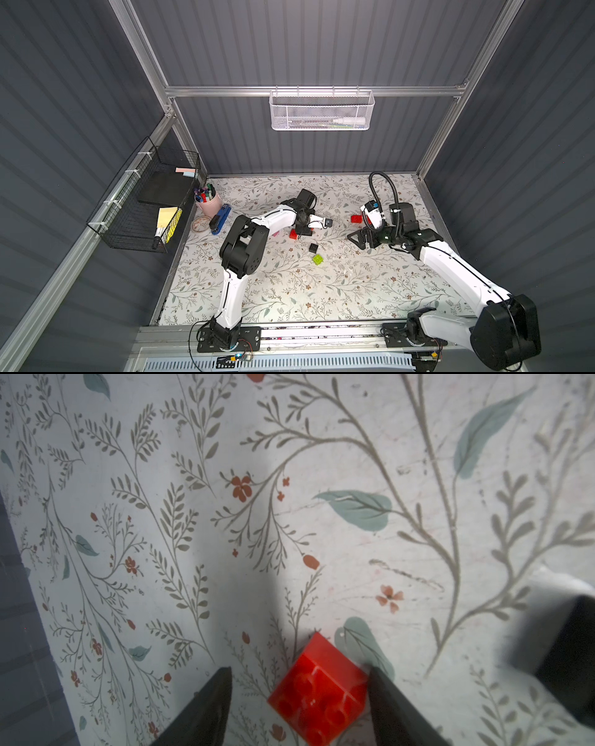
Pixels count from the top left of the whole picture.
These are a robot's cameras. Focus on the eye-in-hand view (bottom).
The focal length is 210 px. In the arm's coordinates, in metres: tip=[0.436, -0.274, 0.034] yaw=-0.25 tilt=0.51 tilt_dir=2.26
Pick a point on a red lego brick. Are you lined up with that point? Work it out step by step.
Red lego brick: pixel (319, 699)
Spot straight below the gripper: (297, 676)
Error right in the picture ≈ 0.011 m
Error up in the picture ≈ -0.004 m
Picture right, in the arm's axes = (cos(yaw), sin(yaw)) = (cos(-0.25), sin(-0.25)) = (0.969, -0.247)
Picture up, in the arm's axes = (-sin(yaw), cos(yaw)) = (0.247, 0.969)
Move = error right * picture right + error up * picture up = 0.011 * (0.969, -0.247) + (-0.004) * (0.247, 0.969) = (0.010, -0.007) m
Goal = tip + move = (0.436, -0.274) + (0.010, -0.007) = (0.446, -0.281) m
Length of the move = sqrt(0.010^2 + (-0.007)^2) = 0.012 m
Lined up (within 0.02 m)? 0.012 < 0.02, so yes
